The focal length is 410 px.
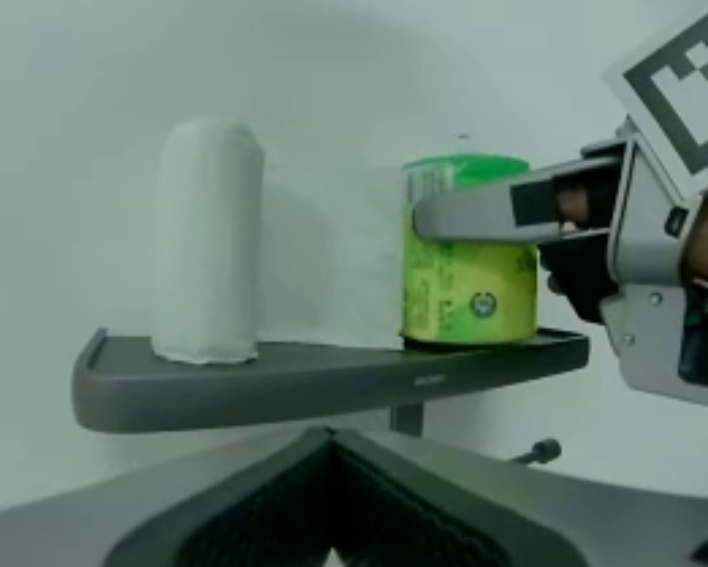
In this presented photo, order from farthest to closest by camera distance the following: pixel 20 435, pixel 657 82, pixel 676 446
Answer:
pixel 676 446 → pixel 20 435 → pixel 657 82

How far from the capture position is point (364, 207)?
231mm

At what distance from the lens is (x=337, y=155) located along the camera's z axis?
0.252 meters

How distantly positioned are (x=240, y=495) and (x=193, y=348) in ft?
0.332

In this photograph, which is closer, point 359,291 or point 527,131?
point 359,291

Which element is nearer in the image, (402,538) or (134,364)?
(402,538)

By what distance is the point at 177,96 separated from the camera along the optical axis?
20.5 centimetres

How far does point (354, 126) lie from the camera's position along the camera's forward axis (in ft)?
0.840

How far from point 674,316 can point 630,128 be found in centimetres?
8.2

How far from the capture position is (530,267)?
22.4cm

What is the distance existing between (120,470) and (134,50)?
0.241m

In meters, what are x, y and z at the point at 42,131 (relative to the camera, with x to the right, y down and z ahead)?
(-0.166, -0.078, 0.174)

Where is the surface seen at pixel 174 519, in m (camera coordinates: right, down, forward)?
(-0.031, 0.043, 0.065)

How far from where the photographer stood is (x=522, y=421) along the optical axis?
0.352m

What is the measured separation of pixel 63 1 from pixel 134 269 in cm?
16.3

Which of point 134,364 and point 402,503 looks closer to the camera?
point 402,503

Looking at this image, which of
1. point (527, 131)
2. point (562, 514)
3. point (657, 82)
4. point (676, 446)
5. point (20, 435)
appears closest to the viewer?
point (562, 514)

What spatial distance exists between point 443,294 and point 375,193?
0.069 m

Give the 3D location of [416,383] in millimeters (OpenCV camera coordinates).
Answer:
(28, 45, 181)

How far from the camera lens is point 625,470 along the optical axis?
443 millimetres

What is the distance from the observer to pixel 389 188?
8.93 inches

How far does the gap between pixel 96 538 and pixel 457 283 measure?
0.187 metres

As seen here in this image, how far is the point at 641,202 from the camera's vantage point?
0.139 meters
